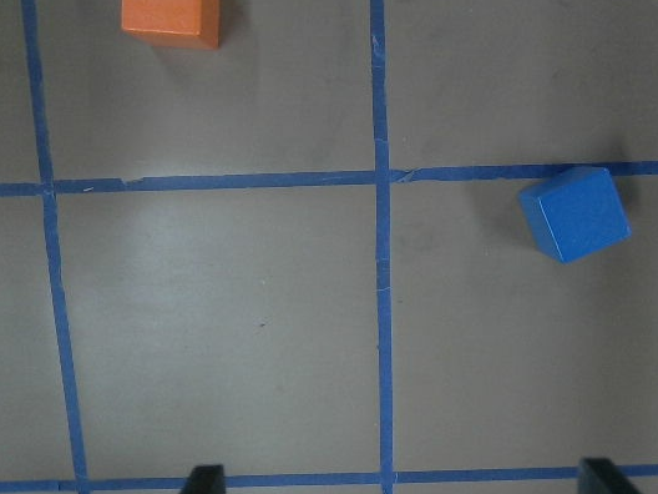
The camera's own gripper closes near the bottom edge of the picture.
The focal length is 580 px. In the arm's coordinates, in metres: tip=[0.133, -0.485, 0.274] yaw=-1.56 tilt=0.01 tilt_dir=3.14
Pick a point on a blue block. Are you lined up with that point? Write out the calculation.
Blue block: pixel (572, 210)
Spot straight below the gripper: (372, 298)
Error right in the image ~ 0.129 m
Error up in the image ~ 0.066 m
Image right, in the arm's axes = (cos(yaw), sin(yaw)) = (cos(-1.56), sin(-1.56)) = (0.011, -1.000)
Image up, in the arm's axes = (-sin(yaw), cos(yaw)) = (1.000, 0.011)
Move = error right * image right + error up * image up = 0.129 * (0.011, -1.000) + 0.066 * (1.000, 0.011) = (0.067, -0.128) m
New position = tip + move = (0.133, -0.485) + (0.067, -0.128) = (0.200, -0.613) m
Distance to move = sqrt(0.067**2 + (-0.128)**2) = 0.144 m
Lined up (within 0.02 m)? 0.144 >= 0.02, so no
